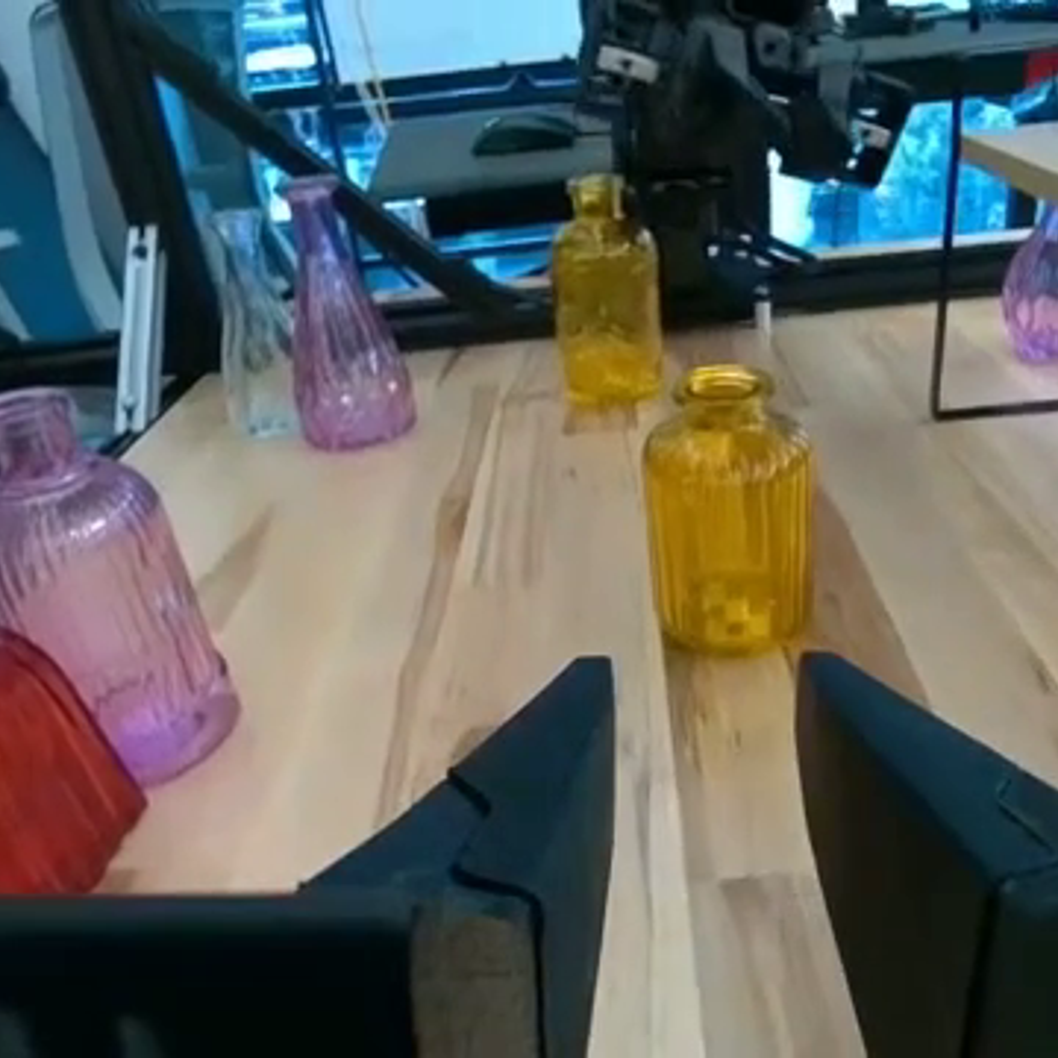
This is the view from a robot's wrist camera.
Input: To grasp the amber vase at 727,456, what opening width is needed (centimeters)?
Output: About 5.6 cm
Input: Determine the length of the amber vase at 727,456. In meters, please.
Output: About 0.102 m
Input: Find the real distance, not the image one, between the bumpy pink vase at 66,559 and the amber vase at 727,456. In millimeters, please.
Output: About 208 mm
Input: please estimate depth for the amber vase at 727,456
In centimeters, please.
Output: About 32.1 cm
